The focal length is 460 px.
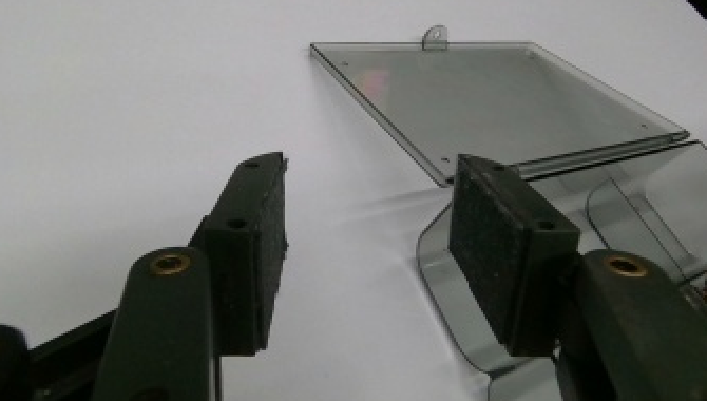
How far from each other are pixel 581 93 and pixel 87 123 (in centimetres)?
27.6

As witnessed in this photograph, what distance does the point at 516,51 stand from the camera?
32.6 cm

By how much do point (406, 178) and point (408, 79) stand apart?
6.5 cm

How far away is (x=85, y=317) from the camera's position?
0.15m

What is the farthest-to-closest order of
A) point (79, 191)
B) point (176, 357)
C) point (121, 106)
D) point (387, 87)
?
point (387, 87)
point (121, 106)
point (79, 191)
point (176, 357)

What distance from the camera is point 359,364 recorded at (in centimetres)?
17.0

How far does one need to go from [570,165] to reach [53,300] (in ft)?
0.68

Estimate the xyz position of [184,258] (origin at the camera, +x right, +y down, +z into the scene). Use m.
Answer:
(-0.027, 0.009, 0.074)

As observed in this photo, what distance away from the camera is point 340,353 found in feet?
0.56

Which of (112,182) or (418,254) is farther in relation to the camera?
(418,254)

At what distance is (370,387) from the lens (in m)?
0.17

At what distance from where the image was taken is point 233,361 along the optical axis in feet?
0.51

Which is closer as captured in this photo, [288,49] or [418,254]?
[418,254]

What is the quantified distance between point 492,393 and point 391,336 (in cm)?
4.5

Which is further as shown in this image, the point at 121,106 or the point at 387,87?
the point at 387,87

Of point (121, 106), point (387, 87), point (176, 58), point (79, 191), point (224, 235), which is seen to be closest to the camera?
point (224, 235)

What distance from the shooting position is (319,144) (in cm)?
21.9

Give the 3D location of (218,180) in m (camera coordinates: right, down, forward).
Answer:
(-0.057, -0.008, 0.190)

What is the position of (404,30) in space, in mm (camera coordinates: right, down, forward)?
(32, -110, 295)

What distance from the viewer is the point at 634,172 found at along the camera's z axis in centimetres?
25.9

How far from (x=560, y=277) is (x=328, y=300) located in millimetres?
111

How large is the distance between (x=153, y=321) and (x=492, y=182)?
2.73 inches

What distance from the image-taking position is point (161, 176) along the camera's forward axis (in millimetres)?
181
